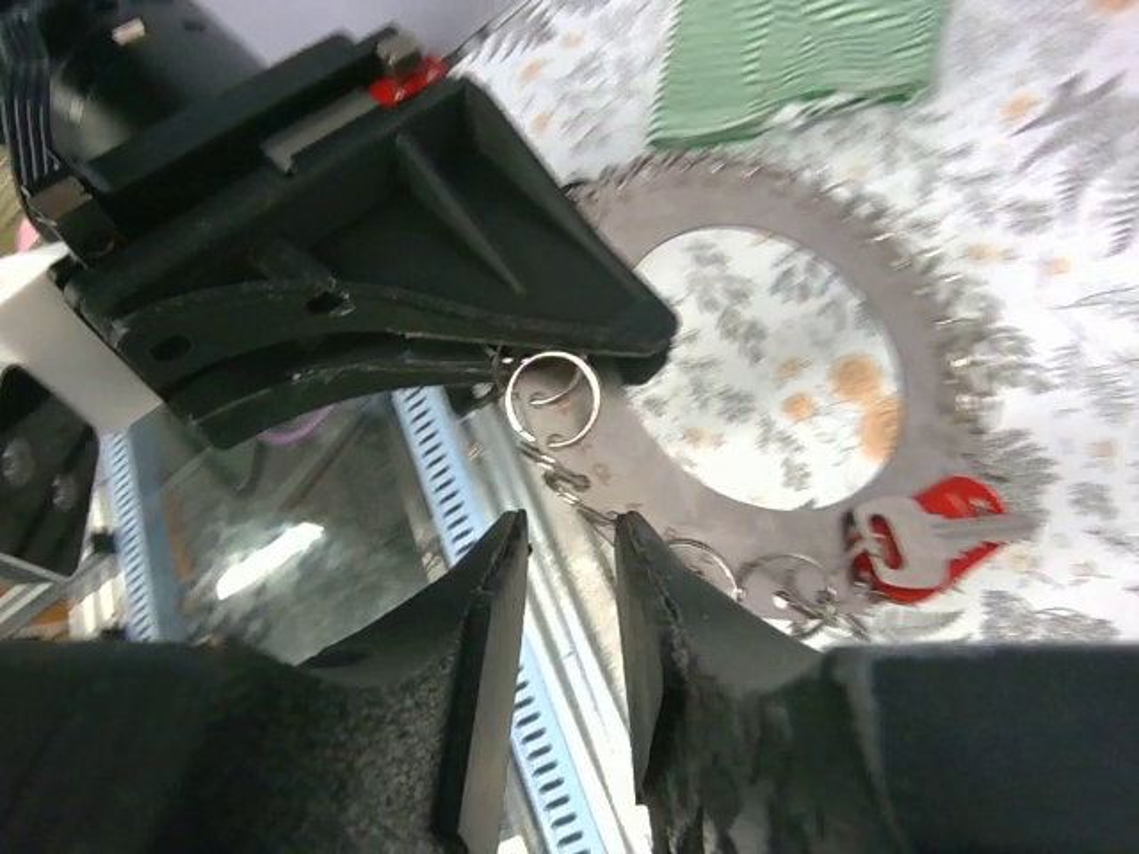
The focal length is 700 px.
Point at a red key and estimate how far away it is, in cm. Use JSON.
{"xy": [958, 497], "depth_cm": 17.4}
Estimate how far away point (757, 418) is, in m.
0.450
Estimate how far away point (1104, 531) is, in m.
0.356
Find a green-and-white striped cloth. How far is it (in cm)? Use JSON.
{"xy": [753, 66], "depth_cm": 49.3}
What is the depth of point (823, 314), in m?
0.446
